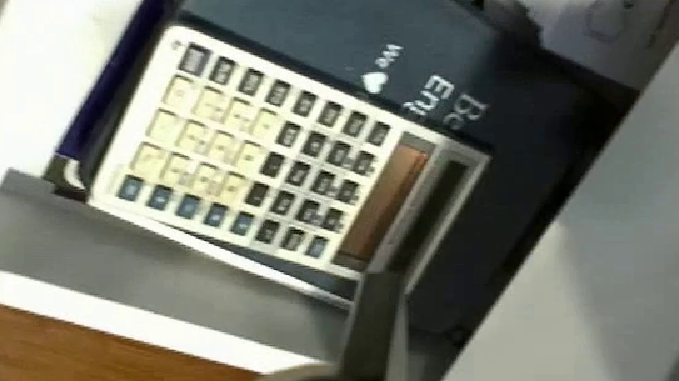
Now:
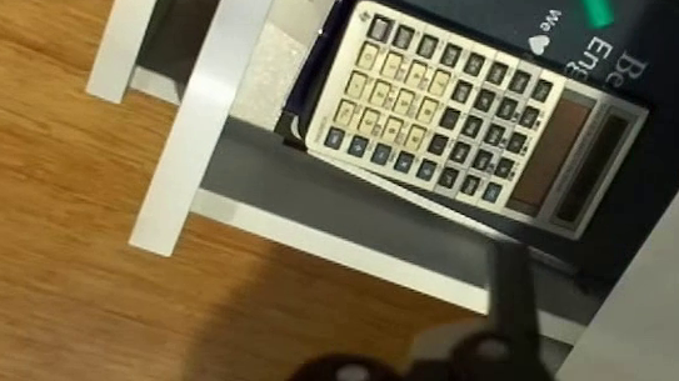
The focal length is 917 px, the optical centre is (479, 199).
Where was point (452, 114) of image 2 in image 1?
[275, 160]
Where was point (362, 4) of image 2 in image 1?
[172, 30]
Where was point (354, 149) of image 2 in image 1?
[155, 200]
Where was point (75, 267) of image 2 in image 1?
out of view
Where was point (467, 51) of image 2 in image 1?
[297, 89]
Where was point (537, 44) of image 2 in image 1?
[372, 82]
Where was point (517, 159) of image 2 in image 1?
[347, 209]
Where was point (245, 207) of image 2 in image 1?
[16, 279]
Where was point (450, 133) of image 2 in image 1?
[273, 181]
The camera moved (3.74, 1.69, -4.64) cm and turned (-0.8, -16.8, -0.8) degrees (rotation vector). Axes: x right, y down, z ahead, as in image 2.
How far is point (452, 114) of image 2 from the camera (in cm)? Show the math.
Same point in image 1: (275, 160)
Lens distortion: small
Without the rotation = (275, 160) rotated by (0.8, 16.8, 0.8) degrees = (548, 147)
Disparity in x = 548 - 452 = 96 px
Pixels from centre = 548 - 479 = 69 px
Depth = (focal length × move right - pixels from centre × move ahead) / disparity = (917 × 3.74 - 69 × (-4.64)) / 96 = (3429.58 - (-320.16)) / 96 = 3749.74 / 96 = 39.1 cm
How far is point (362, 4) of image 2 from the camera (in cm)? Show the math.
Same point in image 1: (172, 30)
Lens distortion: small
Without the rotation = (172, 30) rotated by (0.8, 16.8, 0.8) degrees = (454, 23)
Disparity in x = 454 - 362 = 92 px
Pixels from centre = 454 - 479 = -25 px
Depth = (focal length × move right - pixels from centre × move ahead) / disparity = (917 × 3.74 - (-25) × (-4.64)) / 92 = (3429.58 - 116) / 92 = 3313.58 / 92 = 36.0 cm
